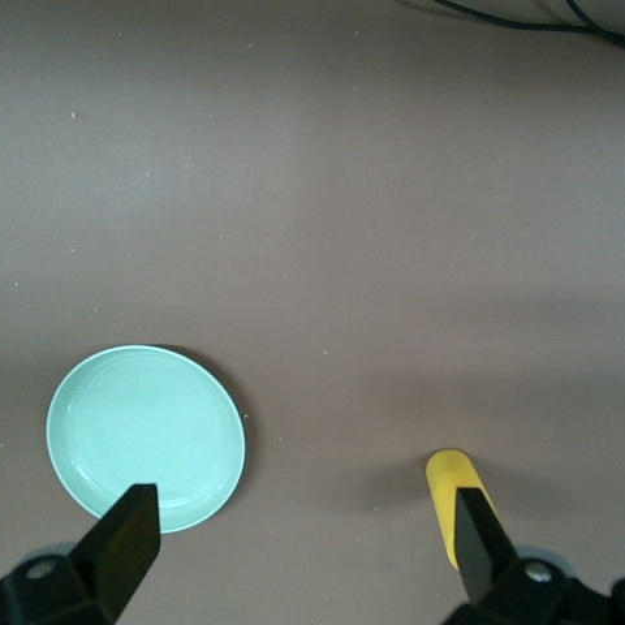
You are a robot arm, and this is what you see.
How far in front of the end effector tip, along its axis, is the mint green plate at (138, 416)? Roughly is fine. 34 centimeters
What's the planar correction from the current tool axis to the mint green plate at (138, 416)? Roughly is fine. left: 20 centimeters; down: 8 centimeters
